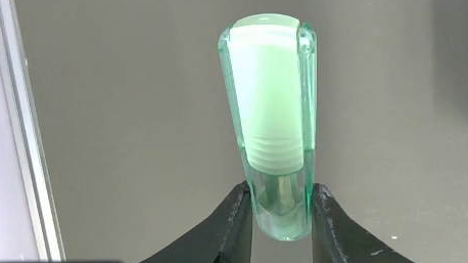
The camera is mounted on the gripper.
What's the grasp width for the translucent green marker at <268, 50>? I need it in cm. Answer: 2.5 cm
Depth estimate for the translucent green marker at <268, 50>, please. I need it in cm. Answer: 10.7 cm
